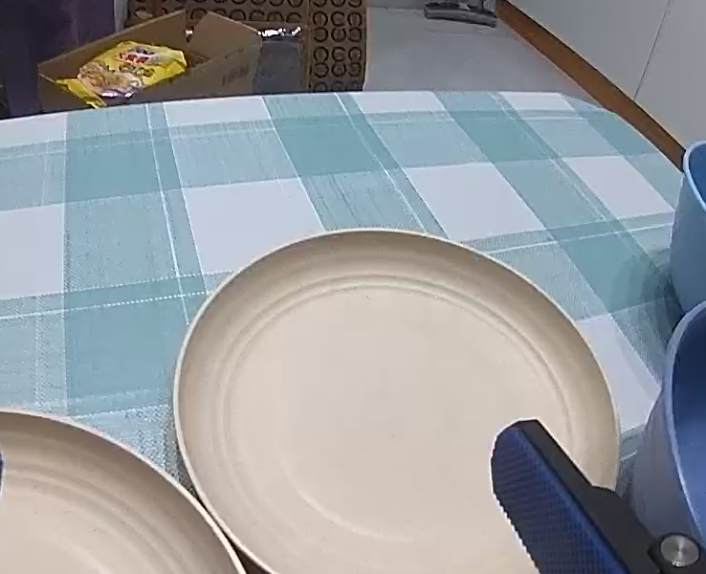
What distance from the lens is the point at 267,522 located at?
8.49 inches

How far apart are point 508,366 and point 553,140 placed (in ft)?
0.866

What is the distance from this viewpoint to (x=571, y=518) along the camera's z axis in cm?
8.5

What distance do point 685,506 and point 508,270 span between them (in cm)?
16.8

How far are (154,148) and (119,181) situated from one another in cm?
4.1

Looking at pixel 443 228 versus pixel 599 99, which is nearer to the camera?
pixel 443 228

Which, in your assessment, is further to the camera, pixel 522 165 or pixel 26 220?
pixel 522 165

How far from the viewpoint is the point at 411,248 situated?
30.8 cm

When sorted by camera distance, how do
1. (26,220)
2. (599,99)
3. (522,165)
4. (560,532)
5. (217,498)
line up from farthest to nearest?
(599,99) > (522,165) > (26,220) > (217,498) > (560,532)

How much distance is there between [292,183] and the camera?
36.8 cm

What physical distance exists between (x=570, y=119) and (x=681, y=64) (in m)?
1.093

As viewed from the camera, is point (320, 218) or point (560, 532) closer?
point (560, 532)

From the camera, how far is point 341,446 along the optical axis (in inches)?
9.74

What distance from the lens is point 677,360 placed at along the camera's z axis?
0.208m

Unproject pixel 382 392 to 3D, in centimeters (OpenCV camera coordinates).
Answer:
(1.4, 4.9, 27.0)

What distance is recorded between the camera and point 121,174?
347 millimetres

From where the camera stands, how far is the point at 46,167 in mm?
341

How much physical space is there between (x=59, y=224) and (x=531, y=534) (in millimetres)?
302

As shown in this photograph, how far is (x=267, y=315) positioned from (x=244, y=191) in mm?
109

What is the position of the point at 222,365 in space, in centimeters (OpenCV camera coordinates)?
(-5.6, 3.5, 25.0)

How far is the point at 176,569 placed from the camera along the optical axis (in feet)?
0.607

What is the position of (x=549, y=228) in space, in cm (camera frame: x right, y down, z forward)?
(13.5, -3.8, 38.3)

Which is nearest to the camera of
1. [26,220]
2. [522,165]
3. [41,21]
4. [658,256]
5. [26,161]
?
[26,220]
